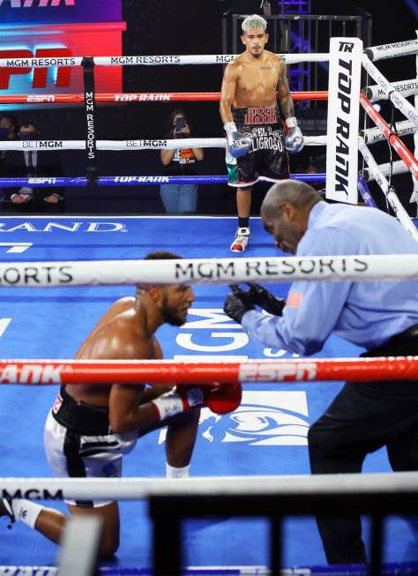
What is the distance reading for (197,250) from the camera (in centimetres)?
541

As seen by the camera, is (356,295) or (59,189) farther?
(59,189)

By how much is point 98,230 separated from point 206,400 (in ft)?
12.4

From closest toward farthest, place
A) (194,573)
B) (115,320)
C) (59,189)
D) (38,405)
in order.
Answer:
1. (194,573)
2. (115,320)
3. (38,405)
4. (59,189)

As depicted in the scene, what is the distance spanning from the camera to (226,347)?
4.02 m

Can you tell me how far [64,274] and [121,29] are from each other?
7.68 metres

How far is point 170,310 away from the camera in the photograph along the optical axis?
247 cm

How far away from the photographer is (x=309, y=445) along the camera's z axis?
8.01ft

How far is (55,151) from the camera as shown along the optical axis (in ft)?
28.9

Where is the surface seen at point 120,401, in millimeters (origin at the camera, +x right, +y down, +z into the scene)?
(-251, 322, 2285)

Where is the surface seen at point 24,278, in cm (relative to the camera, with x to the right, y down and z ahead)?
(-40, -2, 173)

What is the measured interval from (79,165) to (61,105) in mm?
745

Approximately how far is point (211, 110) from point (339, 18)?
249 cm

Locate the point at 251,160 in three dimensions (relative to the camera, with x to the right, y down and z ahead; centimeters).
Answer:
(30, -89, 564)

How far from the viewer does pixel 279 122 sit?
5688 mm

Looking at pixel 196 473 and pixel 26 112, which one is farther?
pixel 26 112

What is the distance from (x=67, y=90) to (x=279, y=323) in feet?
24.7

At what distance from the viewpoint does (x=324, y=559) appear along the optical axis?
8.22ft

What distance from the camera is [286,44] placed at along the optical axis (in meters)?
7.98

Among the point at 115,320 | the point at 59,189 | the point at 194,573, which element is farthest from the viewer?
the point at 59,189

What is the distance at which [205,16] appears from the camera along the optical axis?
885 cm

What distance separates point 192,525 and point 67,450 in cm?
47

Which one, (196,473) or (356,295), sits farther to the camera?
(196,473)
